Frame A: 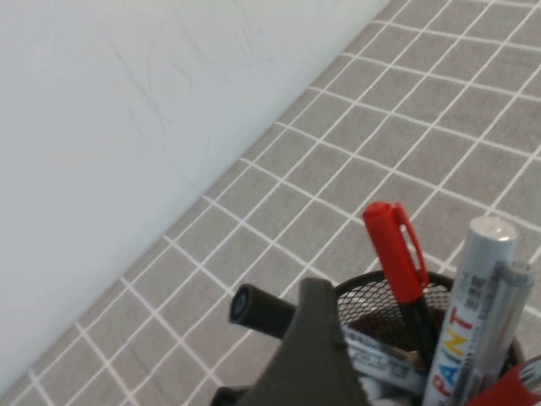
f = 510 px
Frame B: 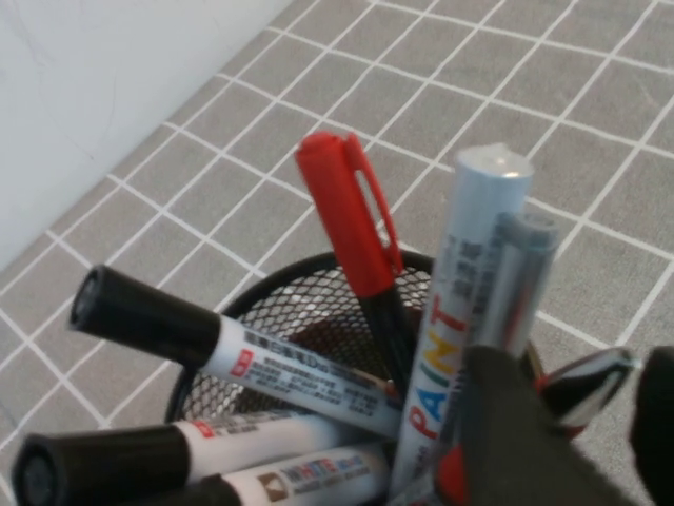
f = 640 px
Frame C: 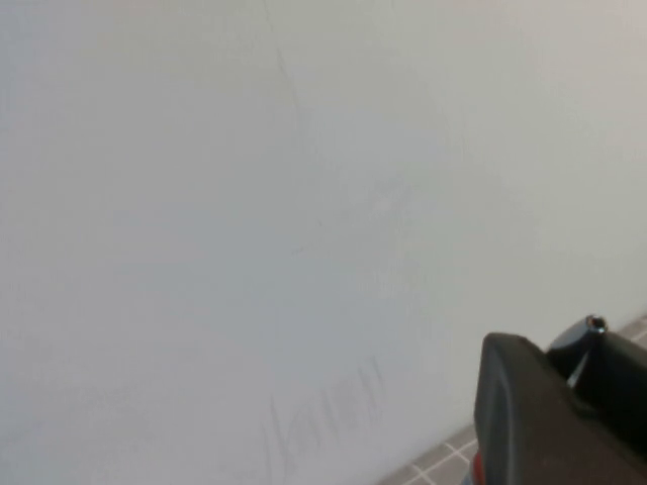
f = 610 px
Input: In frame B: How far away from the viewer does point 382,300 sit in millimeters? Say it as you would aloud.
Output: One hundred fifty-four millimetres.
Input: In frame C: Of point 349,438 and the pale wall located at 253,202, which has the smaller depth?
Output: The pale wall located at 253,202.
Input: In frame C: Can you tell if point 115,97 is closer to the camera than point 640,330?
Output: Yes.
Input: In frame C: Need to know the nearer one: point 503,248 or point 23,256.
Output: Point 23,256.
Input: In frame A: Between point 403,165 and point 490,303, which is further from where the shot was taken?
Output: Point 403,165.
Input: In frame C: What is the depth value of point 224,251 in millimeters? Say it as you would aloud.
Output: Five hundred twenty-six millimetres.
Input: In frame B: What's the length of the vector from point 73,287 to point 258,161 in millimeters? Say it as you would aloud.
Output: One hundred nineteen millimetres.
